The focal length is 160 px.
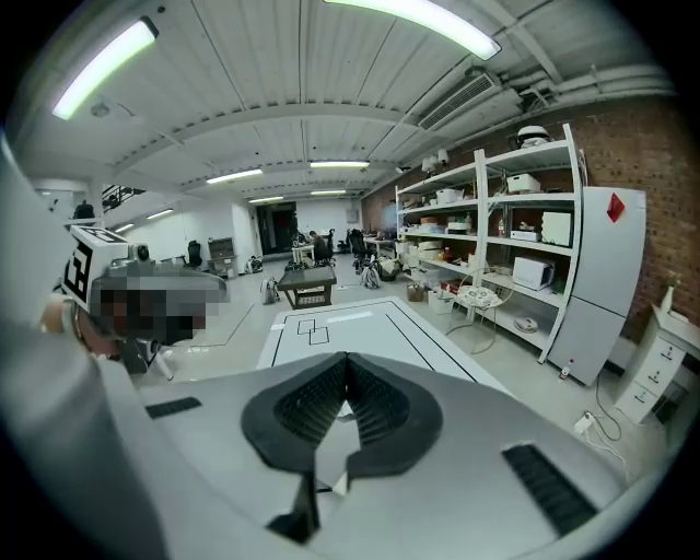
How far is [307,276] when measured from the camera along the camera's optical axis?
1.858 m

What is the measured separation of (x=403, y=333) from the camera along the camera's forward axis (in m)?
0.537

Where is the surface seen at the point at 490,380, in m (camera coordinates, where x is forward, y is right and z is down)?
(0.294, 0.345, 0.257)

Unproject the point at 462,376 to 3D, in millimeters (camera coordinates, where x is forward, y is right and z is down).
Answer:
(326, 276, 250)

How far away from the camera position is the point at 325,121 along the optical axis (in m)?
2.008

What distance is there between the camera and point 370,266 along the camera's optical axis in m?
3.144

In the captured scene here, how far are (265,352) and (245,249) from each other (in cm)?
592.6

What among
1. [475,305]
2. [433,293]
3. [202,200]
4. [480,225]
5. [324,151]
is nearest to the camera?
[475,305]

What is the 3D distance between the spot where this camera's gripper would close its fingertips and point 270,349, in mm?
499

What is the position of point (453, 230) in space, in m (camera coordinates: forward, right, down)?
(1.986, 1.393, -0.612)

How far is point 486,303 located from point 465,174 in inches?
63.76

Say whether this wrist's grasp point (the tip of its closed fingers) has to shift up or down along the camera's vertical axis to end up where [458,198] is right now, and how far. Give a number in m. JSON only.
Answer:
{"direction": "up", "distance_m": 1.115}

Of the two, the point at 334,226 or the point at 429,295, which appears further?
the point at 334,226

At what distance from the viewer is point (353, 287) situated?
326.9 cm

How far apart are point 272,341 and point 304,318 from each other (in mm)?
179

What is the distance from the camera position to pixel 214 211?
13.807 feet

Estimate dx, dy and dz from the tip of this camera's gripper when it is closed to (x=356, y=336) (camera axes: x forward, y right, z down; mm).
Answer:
(442, 28, 155)

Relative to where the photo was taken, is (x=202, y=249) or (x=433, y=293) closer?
(x=433, y=293)

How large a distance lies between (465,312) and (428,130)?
2.657 meters

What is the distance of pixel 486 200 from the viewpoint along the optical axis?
1.371 m

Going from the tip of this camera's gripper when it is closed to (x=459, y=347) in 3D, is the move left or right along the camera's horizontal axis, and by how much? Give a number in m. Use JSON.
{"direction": "right", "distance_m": 1.114}

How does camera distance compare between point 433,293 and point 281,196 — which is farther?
point 281,196

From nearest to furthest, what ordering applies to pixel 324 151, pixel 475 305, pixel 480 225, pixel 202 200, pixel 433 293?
1. pixel 475 305
2. pixel 480 225
3. pixel 433 293
4. pixel 324 151
5. pixel 202 200

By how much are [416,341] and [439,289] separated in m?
2.223

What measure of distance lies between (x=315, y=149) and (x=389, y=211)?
2422 millimetres

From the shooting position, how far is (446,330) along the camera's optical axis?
1698 millimetres

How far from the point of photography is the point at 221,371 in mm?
1294
